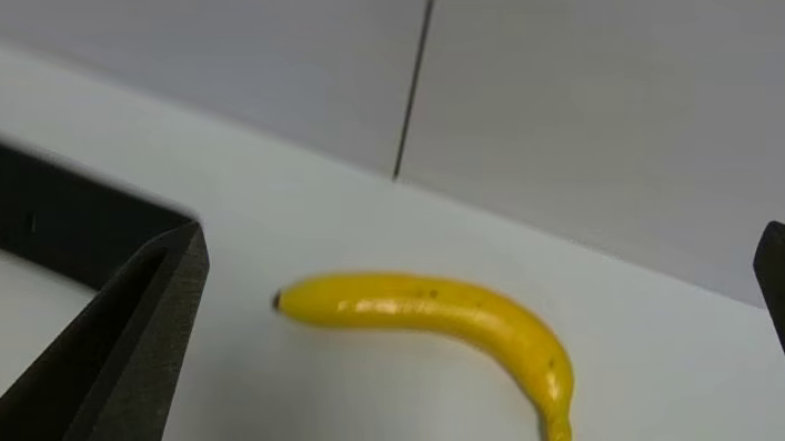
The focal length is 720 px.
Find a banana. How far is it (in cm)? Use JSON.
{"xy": [393, 301], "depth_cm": 45.2}
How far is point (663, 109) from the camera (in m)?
0.415
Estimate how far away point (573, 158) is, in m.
0.474
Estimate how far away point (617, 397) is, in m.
0.483
